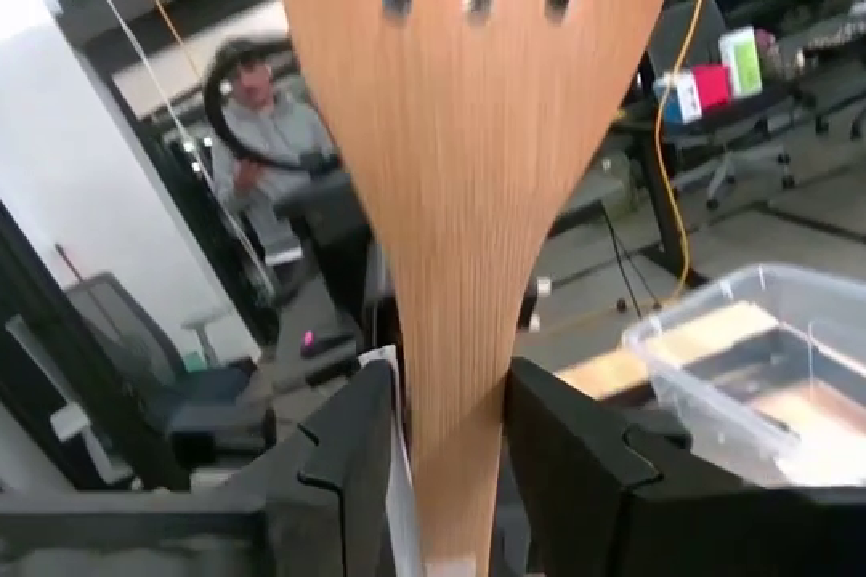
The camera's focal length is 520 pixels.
From where this photo was taken, how far away is the turner at column 457, row 191 (centimeters)?
About 9.0 cm
For the turner at column 457, row 191, give the up-or-down offset from the gripper's boresight in the wrist image. [centimeters]
4.0 cm up
